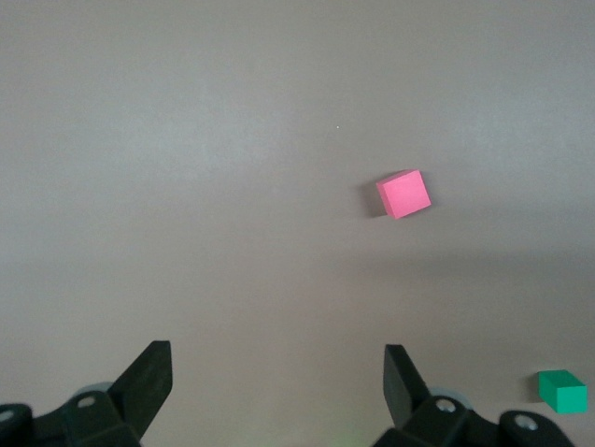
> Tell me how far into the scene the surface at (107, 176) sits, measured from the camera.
About 63 centimeters
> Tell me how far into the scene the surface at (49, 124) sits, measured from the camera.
About 62 centimeters
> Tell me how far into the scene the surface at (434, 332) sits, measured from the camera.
About 65 centimeters
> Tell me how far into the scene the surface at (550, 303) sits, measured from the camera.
About 63 centimeters
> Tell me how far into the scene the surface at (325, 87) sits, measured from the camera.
About 59 centimeters
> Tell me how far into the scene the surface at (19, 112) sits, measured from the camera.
About 62 centimeters
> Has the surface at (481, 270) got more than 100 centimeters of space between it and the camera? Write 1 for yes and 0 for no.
0
